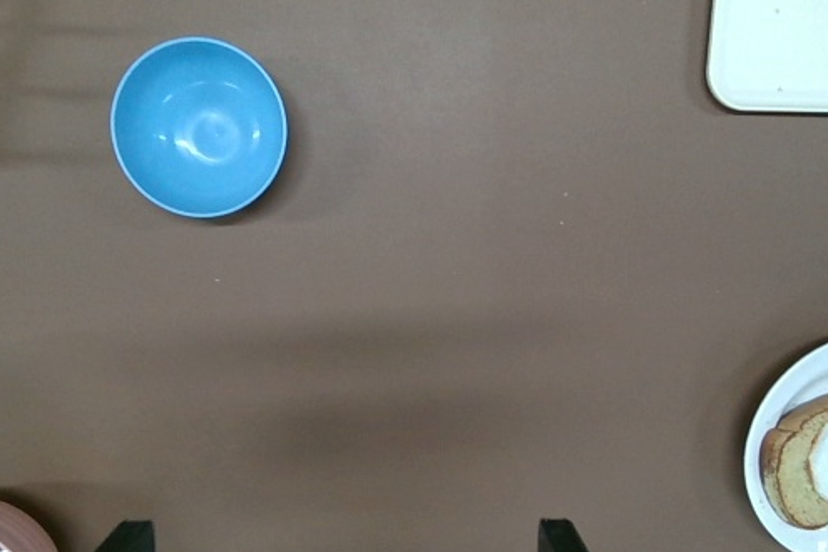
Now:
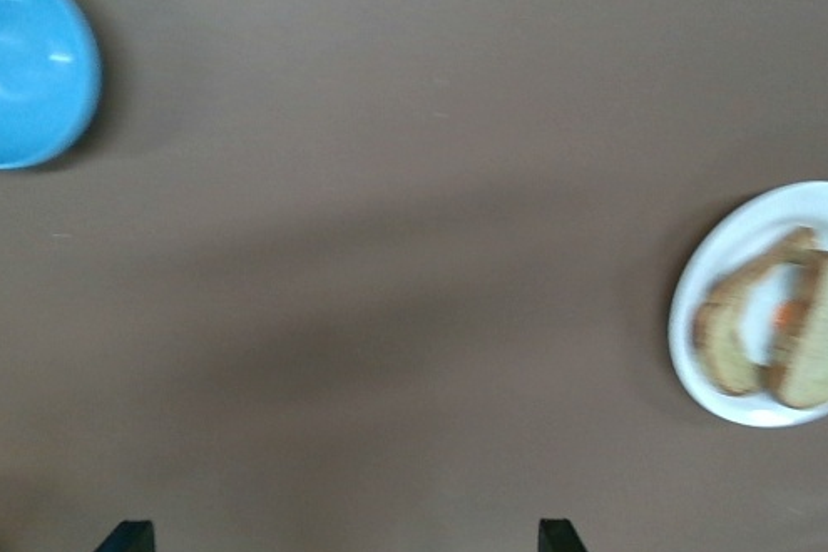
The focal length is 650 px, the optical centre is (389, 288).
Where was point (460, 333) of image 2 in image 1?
[549, 422]
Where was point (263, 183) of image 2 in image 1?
[398, 260]
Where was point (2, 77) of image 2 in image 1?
[208, 145]
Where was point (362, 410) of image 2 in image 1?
[447, 479]
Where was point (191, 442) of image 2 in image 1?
[288, 482]
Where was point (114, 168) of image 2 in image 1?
[275, 229]
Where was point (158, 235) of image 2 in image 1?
[299, 291]
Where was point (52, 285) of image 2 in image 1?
[201, 320]
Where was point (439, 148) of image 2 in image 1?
[554, 252]
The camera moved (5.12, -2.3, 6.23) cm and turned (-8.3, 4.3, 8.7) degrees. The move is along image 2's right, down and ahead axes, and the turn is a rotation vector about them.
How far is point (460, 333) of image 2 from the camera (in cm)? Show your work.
In image 1: (549, 422)
Lens distortion: small
With the camera's turn undone = (549, 422) rotated by (8.3, -4.3, -8.7) degrees = (507, 304)
Shift in x = 507 - 460 = 47 px
Pixels from centre = 507 - 389 = 118 px
Depth = (focal length · move right - pixels from centre · move ahead) / shift = (650 · 5.12 - 118 · 6.23) / 47 = (3328 - 735.14) / 47 = 2592.86 / 47 = 55.2 cm
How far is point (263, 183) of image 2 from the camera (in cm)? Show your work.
In image 1: (398, 260)
Lens distortion: small
With the camera's turn undone = (398, 260) rotated by (8.3, -4.3, -8.7) degrees = (337, 167)
Shift in x = 337 - 263 = 74 px
Pixels from centre = 337 - 389 = -52 px
Depth = (focal length · move right - pixels from centre · move ahead) / shift = (650 · 5.12 - (-52) · 6.23) / 74 = (3328 - (-323.96)) / 74 = 3651.96 / 74 = 49.4 cm
